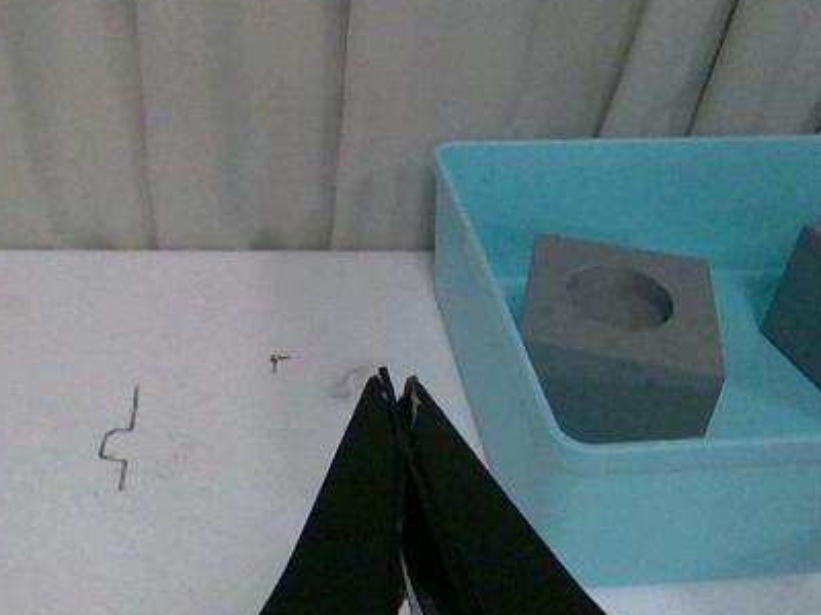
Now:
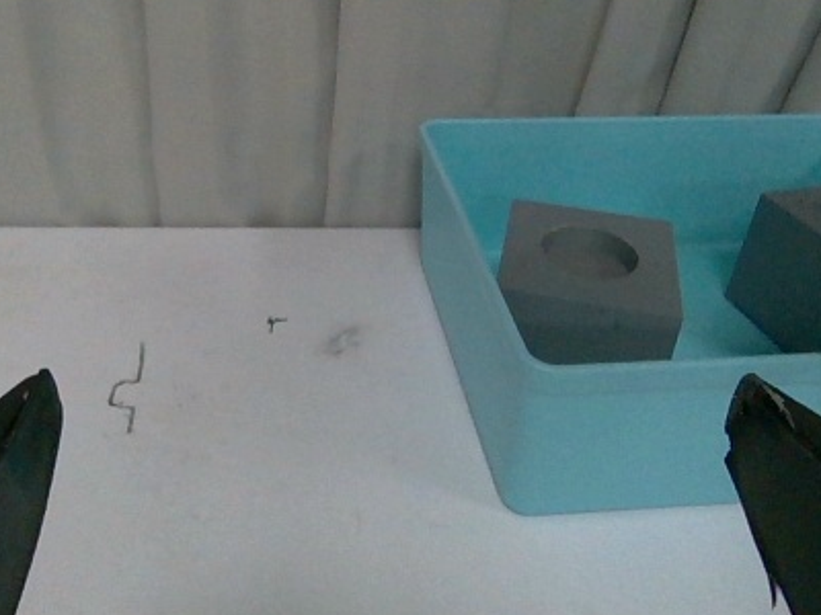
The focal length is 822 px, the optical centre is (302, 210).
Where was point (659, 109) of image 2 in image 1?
[691, 127]
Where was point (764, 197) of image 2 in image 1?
[808, 230]
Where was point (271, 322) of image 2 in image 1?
[275, 361]
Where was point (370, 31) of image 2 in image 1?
[381, 48]
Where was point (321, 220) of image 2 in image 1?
[327, 243]
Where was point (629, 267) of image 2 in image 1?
[664, 315]
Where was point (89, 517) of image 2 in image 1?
[75, 591]
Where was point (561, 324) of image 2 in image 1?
[591, 380]
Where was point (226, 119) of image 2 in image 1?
[226, 140]
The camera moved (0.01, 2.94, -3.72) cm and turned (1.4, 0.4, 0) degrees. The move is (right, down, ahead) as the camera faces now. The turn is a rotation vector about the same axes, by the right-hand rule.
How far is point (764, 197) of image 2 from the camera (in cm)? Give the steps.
In image 1: (808, 230)
Lens distortion: small
Corrected for the turn = (808, 230) rotated by (-1.4, -0.4, 0) degrees = (801, 250)
Disparity in y = 250 - 197 = 53 px
Pixels from centre = 250 - 210 = 40 px
Depth = (focal length * move down - pixels from centre * move ahead) / disparity = (822 * 2.94 - 40 * (-3.72)) / 53 = (2416.68 - (-148.8)) / 53 = 2565.48 / 53 = 48.4 cm
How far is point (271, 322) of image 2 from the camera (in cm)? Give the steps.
In image 1: (275, 361)
Lens distortion: small
Corrected for the turn = (275, 361) rotated by (-1.4, -0.4, 0) degrees = (269, 382)
Disparity in y = 382 - 322 = 60 px
Pixels from centre = 382 - 210 = 172 px
Depth = (focal length * move down - pixels from centre * move ahead) / disparity = (822 * 2.94 - 172 * (-3.72)) / 60 = (2416.68 - (-639.84)) / 60 = 3056.52 / 60 = 50.9 cm
